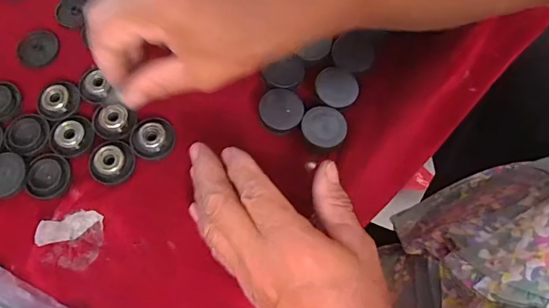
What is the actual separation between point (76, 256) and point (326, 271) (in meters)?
0.17

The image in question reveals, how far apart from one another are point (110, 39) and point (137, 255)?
14.4cm

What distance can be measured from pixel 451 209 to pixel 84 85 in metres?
0.34

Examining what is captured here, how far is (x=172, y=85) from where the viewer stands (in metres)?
0.25

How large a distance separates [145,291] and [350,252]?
0.14 m

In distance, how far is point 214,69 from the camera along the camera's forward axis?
242 mm

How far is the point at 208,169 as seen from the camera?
0.26 meters

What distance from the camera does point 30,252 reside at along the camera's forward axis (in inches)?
10.74

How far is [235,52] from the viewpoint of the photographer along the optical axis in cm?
23.8

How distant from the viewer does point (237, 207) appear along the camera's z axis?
0.24 m

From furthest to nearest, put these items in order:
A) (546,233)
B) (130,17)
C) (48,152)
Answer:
1. (48,152)
2. (546,233)
3. (130,17)

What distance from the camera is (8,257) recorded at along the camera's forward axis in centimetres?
27.1

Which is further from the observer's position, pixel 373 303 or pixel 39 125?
pixel 39 125

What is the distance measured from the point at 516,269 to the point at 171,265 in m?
0.21

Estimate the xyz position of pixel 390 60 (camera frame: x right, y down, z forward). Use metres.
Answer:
(0.088, -0.072, 0.327)

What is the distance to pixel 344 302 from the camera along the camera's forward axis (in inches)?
8.59

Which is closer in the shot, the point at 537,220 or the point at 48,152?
the point at 537,220

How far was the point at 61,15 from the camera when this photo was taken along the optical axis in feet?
1.13

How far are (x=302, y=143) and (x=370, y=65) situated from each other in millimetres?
81

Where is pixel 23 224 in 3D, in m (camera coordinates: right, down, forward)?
(-0.178, 0.050, 0.280)

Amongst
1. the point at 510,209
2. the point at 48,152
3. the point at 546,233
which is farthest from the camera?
the point at 510,209

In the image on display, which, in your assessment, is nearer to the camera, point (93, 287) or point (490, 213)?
point (93, 287)

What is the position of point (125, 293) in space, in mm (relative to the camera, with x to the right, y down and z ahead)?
(-100, 93, 268)
